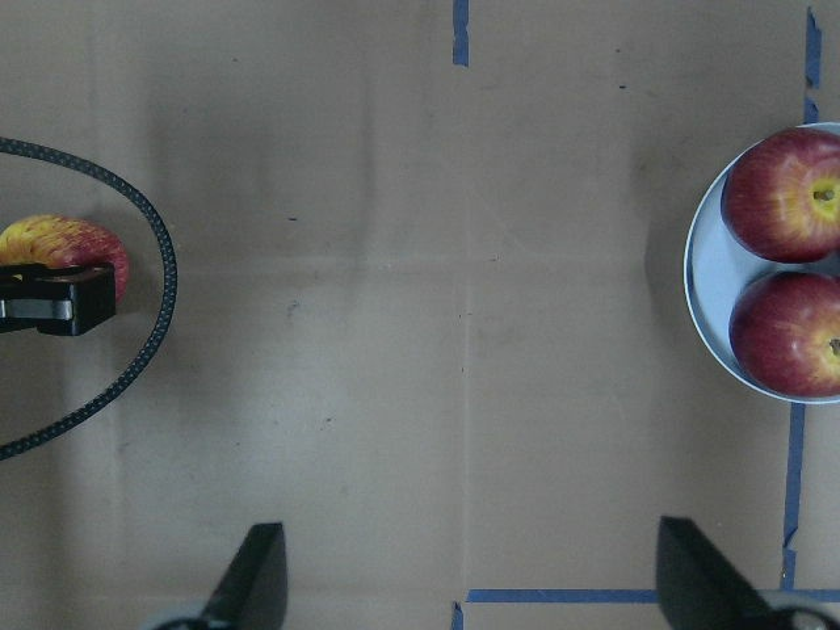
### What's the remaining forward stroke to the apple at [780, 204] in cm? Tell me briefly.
19.1cm more.

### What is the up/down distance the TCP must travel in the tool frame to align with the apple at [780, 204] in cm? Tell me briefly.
10.4cm up in the wrist view.

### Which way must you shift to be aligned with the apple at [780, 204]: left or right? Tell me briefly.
Going by the photo, right.

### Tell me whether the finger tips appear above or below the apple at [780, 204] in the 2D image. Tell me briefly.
The finger tips appear below the apple at [780, 204] in the 2D image.

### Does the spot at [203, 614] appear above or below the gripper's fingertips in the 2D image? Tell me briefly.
The spot at [203, 614] appears below the gripper's fingertips in the 2D image.

